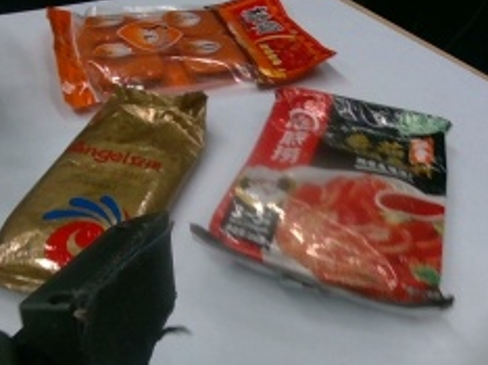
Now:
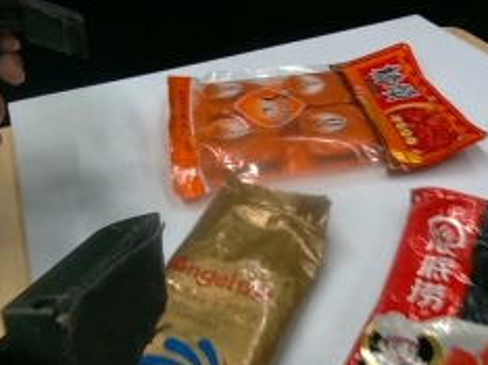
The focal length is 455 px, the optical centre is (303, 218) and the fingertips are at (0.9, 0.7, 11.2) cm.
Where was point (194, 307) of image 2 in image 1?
[94, 176]
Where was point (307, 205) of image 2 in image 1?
[188, 103]
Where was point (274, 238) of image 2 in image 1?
[160, 129]
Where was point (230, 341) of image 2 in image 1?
[128, 196]
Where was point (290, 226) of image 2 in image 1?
[174, 120]
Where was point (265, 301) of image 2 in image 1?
[156, 169]
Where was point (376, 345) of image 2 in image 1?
[246, 184]
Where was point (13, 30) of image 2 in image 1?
out of view
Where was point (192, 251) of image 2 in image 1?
[88, 138]
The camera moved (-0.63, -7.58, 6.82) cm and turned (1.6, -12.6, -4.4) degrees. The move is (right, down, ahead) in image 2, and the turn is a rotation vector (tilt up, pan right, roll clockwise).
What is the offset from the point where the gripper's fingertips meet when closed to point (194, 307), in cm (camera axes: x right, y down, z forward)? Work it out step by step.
Match in image 1: (94, 176)
Lens distortion: small
Corrected for the turn = (94, 176) rotated by (-1.6, 12.6, 4.4) degrees = (209, 180)
Parallax in y = 180 - 307 = -127 px
Pixels from centre = 180 - 218 = -38 px
Depth = (focal length * move down - pixels from centre * move ahead) / parallax = (455 * (-7.58) - (-38) * 6.82) / (-127) = (-3448.9 - (-259.16)) / (-127) = -3189.74 / (-127) = 25.1 cm
Right of the camera = (x - centre x) * depth / focal length = (194 - 303) * 25.1 / 455 = -6.0 cm
Down from the camera = (y - centre y) * depth / focal length = (307 - 218) * 25.1 / 455 = 4.9 cm
From the fingertips = (right, down, depth) - fingertips = (-6.0, 4.9, 25.1) - (0.9, 0.7, 11.2) = (-6.9, 4.2, 13.9) cm
Between the fingers? no
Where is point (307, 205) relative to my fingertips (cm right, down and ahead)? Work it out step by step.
Match in image 1: (188, 103)
Lens distortion: small
Corrected for the turn = (188, 103) rotated by (-1.6, 12.6, 4.4) degrees = (299, 115)
Parallax in y = 115 - 205 = -90 px
Pixels from centre = 115 - 218 = -103 px
Depth = (focal length * move down - pixels from centre * move ahead) / parallax = (455 * (-7.58) - (-103) * 6.82) / (-90) = (-3448.9 - (-702.46)) / (-90) = -2746.44 / (-90) = 30.5 cm
Right of the camera = (x - centre x) * depth / focal length = (307 - 303) * 30.5 / 455 = 0.3 cm
Down from the camera = (y - centre y) * depth / focal length = (205 - 218) * 30.5 / 455 = -0.9 cm
From the fingertips = (right, down, depth) - fingertips = (0.3, -0.9, 30.5) - (0.9, 0.7, 11.2) = (-0.6, -1.6, 19.3) cm
Between the fingers? no
